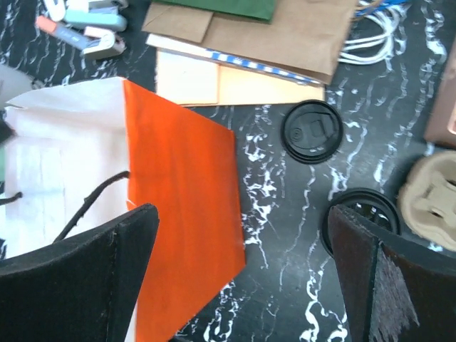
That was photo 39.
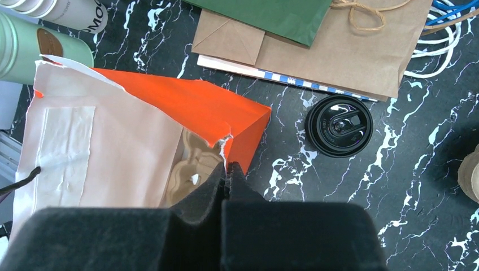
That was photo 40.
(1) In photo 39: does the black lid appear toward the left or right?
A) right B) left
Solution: A)
